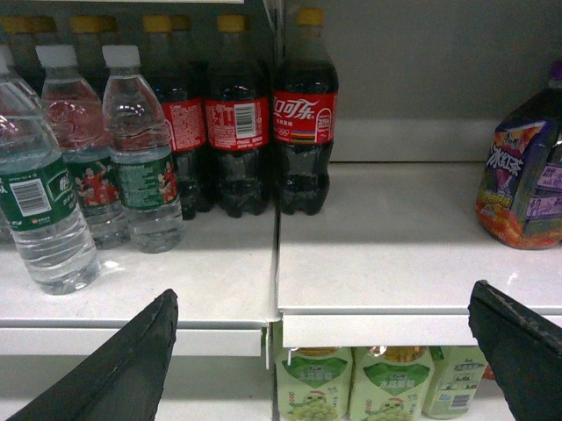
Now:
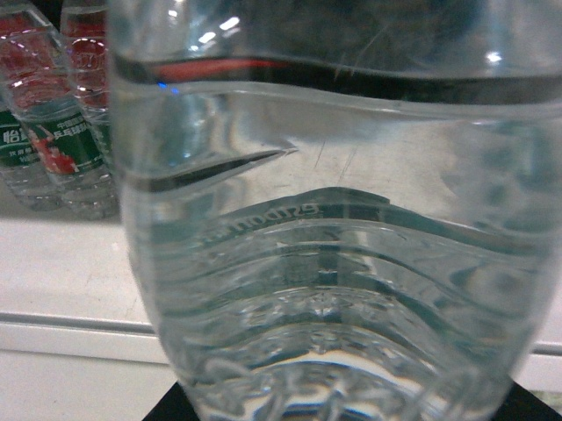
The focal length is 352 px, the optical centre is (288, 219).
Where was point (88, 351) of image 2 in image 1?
[38, 349]
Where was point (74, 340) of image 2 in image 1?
[25, 340]
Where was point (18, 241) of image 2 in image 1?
out of view
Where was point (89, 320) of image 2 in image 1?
[41, 320]
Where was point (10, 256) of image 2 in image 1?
out of view
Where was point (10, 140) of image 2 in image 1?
out of view
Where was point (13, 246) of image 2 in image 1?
out of view
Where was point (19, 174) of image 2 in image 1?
out of view
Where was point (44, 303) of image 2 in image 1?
[0, 310]
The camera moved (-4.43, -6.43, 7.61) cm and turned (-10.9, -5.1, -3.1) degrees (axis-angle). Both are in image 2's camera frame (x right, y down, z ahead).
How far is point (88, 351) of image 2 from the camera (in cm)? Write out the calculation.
In image 1: (38, 349)
Lens distortion: small
Without the rotation = (38, 349) rotated by (10.9, 5.1, 3.1) degrees = (88, 261)
Shift in y = 261 − 351 = -90 px
Pixels from centre = 261 − 219 = 42 px
Depth = (focal length × move down − pixels from centre × move ahead) ÷ shift = (352 × (-6.43) − 42 × 7.61) ÷ (-90) = (-2263.36 − 319.62) ÷ (-90) = -2582.98 ÷ (-90) = 28.7 cm
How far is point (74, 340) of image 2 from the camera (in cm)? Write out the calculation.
In image 1: (25, 340)
Lens distortion: small
Without the rotation = (25, 340) rotated by (10.9, 5.1, 3.1) degrees = (76, 252)
Shift in y = 252 − 340 = -88 px
Pixels from centre = 252 − 219 = 33 px
Depth = (focal length × move down − pixels from centre × move ahead) ÷ shift = (352 × (-6.43) − 33 × 7.61) ÷ (-88) = (-2263.36 − 251.13) ÷ (-88) = -2514.49 ÷ (-88) = 28.6 cm
